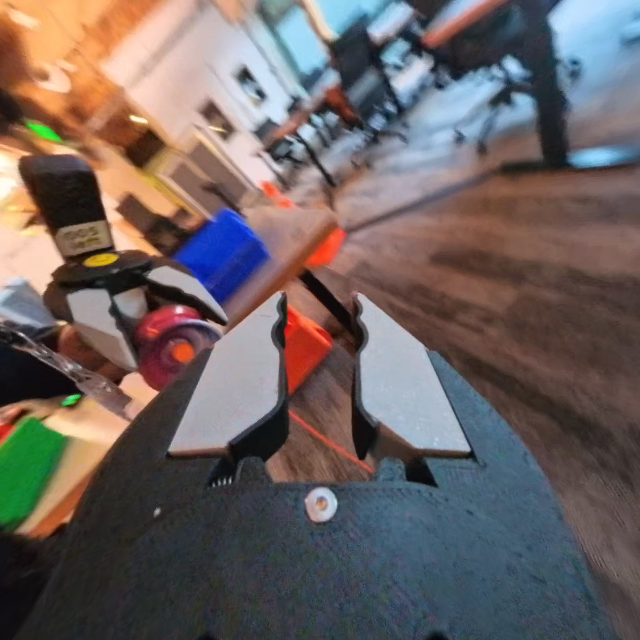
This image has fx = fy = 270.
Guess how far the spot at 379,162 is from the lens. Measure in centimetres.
273.4 cm
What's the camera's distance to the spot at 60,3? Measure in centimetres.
348.1 cm
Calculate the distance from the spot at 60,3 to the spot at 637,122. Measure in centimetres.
618.7 cm
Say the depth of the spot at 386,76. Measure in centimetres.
245.9 cm
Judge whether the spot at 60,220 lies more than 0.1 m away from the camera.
yes
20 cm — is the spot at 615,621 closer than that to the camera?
no
